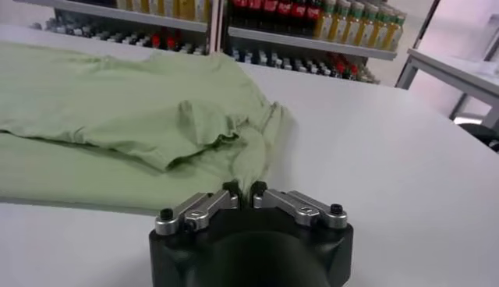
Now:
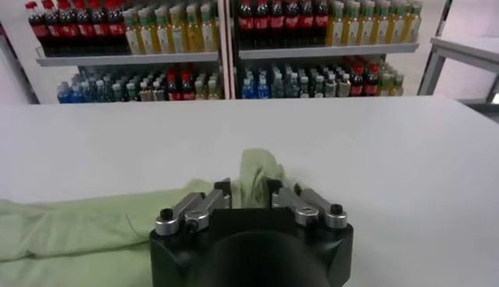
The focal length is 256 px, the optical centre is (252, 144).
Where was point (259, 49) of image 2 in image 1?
[249, 29]
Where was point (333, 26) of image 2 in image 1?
[323, 20]
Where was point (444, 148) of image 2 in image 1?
[394, 123]
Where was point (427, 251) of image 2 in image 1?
[360, 183]
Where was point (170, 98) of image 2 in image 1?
hidden
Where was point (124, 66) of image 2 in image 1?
[107, 20]
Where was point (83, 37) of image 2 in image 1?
out of view
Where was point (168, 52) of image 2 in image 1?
[156, 14]
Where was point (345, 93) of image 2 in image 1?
hidden
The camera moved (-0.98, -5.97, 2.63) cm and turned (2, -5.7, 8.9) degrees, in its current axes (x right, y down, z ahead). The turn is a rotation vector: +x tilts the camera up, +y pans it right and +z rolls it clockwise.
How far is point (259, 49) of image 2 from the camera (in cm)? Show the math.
Same point in image 1: (249, 29)
Lens distortion: small
Corrected for the turn = (249, 29) rotated by (-2, 5.7, -8.9) degrees = (257, 39)
Shift in y = 39 - 49 = -10 px
Pixels from centre = 39 - 144 = -105 px
Depth = (focal length · move down - pixels from centre · move ahead) / shift = (256 · (-5.97) - (-105) · 2.63) / (-10) = (-1528.32 - (-276.15)) / (-10) = -1252.17 / (-10) = 125.2 cm
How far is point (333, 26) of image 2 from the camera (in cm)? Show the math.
Same point in image 1: (323, 20)
Lens distortion: small
Corrected for the turn = (323, 20) rotated by (-2, 5.7, -8.9) degrees = (330, 16)
Shift in y = 16 - 26 = -10 px
Pixels from centre = 16 - 144 = -128 px
Depth = (focal length · move down - pixels from centre · move ahead) / shift = (256 · (-5.97) - (-128) · 2.63) / (-10) = (-1528.32 - (-336.64)) / (-10) = -1191.68 / (-10) = 119.2 cm
